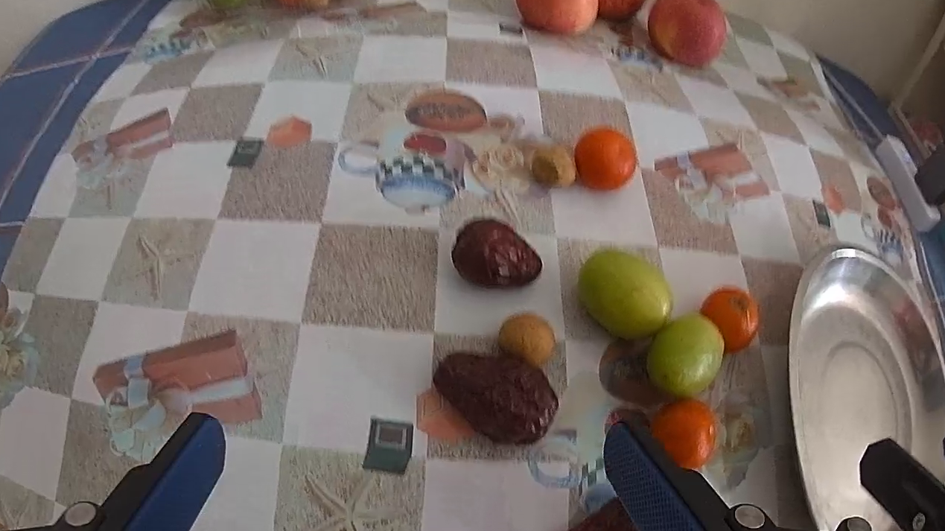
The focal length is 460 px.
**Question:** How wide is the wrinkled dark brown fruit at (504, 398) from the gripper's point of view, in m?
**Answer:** 0.034 metres wide.

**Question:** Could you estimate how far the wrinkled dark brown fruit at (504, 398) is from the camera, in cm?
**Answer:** Looks like 17.9 centimetres.

